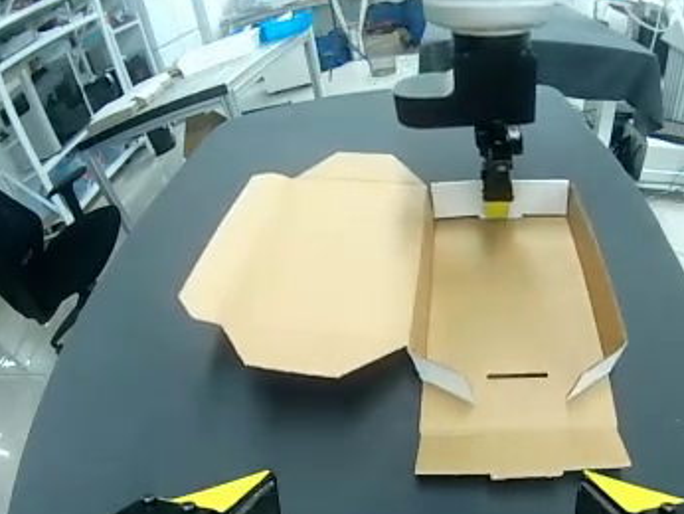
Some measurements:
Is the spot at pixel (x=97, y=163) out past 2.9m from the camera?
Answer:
No.
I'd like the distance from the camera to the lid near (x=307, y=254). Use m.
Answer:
0.341m.
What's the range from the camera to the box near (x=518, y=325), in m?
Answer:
0.306m.
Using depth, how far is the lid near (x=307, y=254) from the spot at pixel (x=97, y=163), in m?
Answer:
1.612m.
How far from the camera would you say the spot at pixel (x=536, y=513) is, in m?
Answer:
0.197m.
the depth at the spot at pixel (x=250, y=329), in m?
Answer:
0.290m.
